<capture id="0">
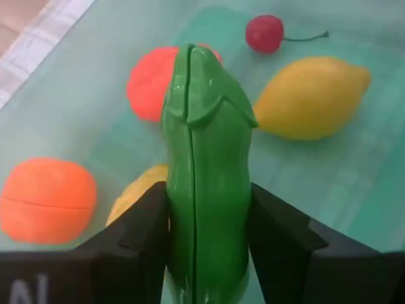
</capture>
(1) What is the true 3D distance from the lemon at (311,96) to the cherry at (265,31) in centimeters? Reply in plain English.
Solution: The distance separating the lemon at (311,96) and the cherry at (265,31) is roughly 6.3 centimetres.
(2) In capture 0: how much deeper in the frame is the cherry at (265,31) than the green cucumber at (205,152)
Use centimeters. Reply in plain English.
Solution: The distance from the camera to the cherry at (265,31) exceeds that to the green cucumber at (205,152) by 9.7 centimetres.
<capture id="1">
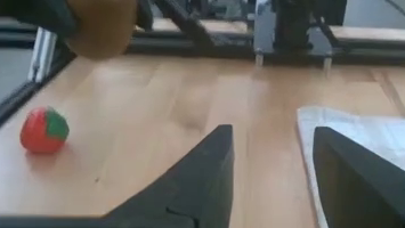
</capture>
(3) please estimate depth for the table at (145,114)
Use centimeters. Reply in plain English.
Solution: The distance from the camera to the table at (145,114) is 45.7 centimetres.
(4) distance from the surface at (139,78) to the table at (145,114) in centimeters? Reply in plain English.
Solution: A string stretched from the surface at (139,78) to the table at (145,114) would measure 10.2 centimetres.
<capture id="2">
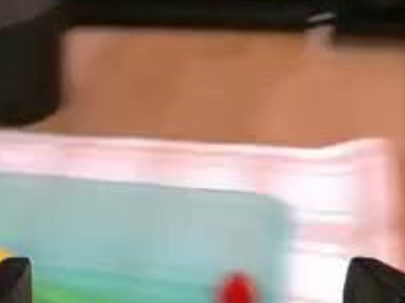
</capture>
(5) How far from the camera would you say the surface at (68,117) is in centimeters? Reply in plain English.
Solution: The surface at (68,117) has a depth from the camera of 53.3 centimetres.
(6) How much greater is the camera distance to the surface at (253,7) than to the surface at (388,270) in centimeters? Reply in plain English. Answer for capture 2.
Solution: The surface at (253,7) is farther from the camera than the surface at (388,270) by 55.5 centimetres.
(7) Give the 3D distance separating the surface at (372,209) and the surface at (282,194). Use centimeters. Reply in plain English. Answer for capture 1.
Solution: The estimated distance from the surface at (282,194) to the surface at (372,209) is 27.6 centimetres.
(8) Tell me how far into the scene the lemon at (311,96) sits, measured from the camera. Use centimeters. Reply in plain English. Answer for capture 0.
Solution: The camera sees the lemon at (311,96) at a depth of 14.5 centimetres.
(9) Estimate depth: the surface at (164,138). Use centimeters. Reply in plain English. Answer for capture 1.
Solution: In camera coordinates, the surface at (164,138) has a depth of 41.5 centimetres.
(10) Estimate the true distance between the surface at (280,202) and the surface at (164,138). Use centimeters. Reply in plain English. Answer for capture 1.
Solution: The straight-line distance between the surface at (280,202) and the surface at (164,138) is 14.9 centimetres.
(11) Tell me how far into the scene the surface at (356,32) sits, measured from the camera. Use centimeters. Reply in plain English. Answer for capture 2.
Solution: Looking through the camera, the surface at (356,32) is about 61.8 centimetres away.
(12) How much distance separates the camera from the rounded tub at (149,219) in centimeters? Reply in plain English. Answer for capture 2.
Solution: The estimated depth of the rounded tub at (149,219) from the camera is 42.4 centimetres.
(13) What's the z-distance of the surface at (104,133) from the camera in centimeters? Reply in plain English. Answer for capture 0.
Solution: The camera sees the surface at (104,133) at a depth of 20.4 centimetres.
